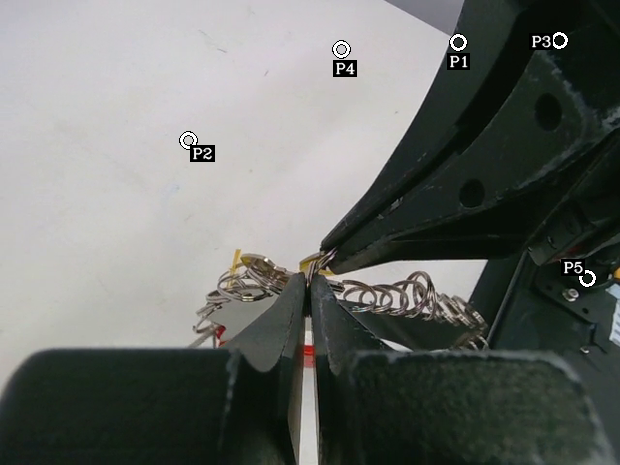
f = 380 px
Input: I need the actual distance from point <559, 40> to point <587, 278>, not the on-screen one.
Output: Around 40.0 cm.
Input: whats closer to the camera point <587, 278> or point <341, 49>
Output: Point <587, 278>.
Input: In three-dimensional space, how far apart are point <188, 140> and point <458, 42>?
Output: Around 35.9 cm.
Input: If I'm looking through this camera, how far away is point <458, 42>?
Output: Around 10.9 cm.
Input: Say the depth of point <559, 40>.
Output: Around 8.1 cm.
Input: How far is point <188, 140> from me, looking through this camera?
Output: Around 41.6 cm.
